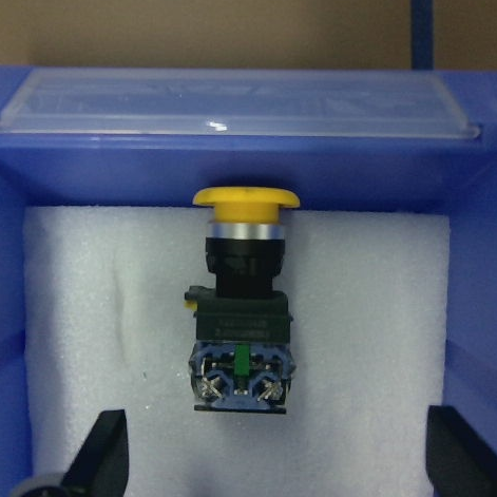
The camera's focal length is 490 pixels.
finger alignment to the yellow-capped button at <243, 308>: 9 mm to the left, 30 mm up
measured depth of the yellow-capped button at <243, 308>: 188 mm
